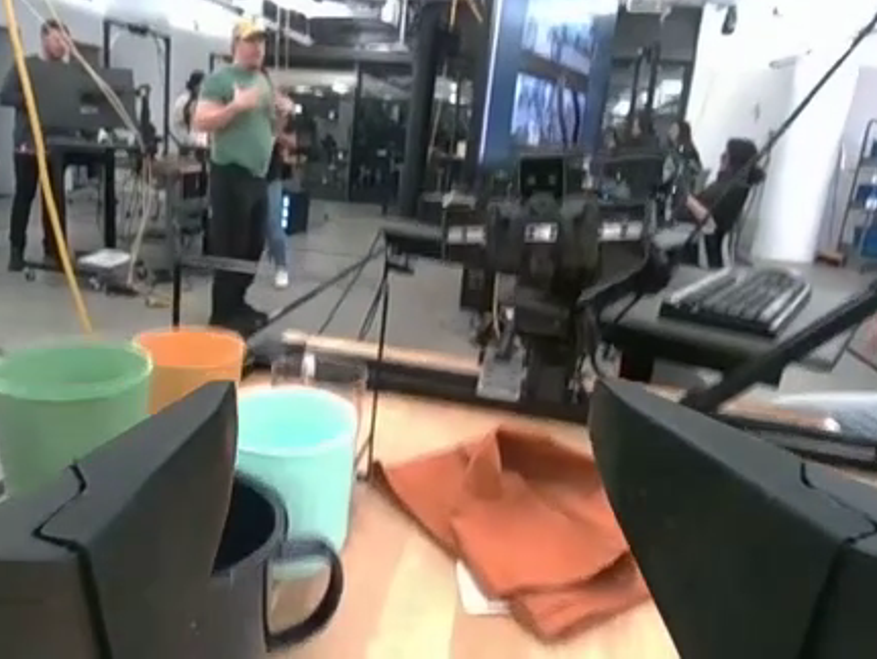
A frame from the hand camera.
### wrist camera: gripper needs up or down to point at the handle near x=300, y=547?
Down

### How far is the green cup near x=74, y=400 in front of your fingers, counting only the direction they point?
Approx. 0.188 meters

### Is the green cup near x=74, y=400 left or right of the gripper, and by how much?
Left: 0.149 meters

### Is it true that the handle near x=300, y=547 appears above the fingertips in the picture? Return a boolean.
False

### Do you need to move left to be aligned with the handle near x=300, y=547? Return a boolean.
True

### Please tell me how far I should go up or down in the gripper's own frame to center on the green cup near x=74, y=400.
Down: 0.102 meters

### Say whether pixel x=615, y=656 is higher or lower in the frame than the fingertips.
Lower

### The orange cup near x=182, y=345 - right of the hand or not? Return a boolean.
False

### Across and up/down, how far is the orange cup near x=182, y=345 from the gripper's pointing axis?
Left: 0.141 meters, down: 0.145 meters

